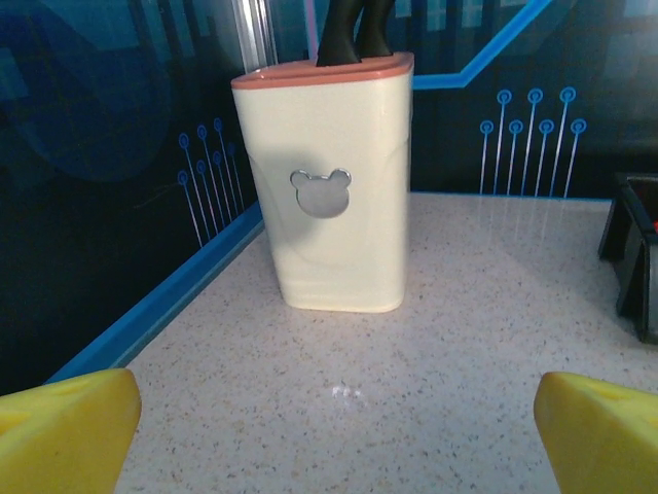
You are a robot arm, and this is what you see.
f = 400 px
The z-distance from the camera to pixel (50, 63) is 331 mm.
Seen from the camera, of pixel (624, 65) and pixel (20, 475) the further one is pixel (624, 65).
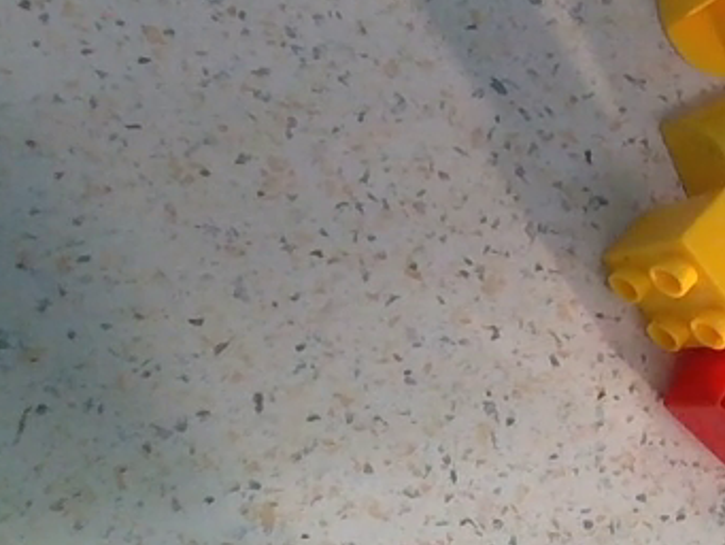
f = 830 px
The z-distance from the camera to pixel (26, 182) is 171 mm.
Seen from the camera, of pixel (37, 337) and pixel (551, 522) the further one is pixel (551, 522).
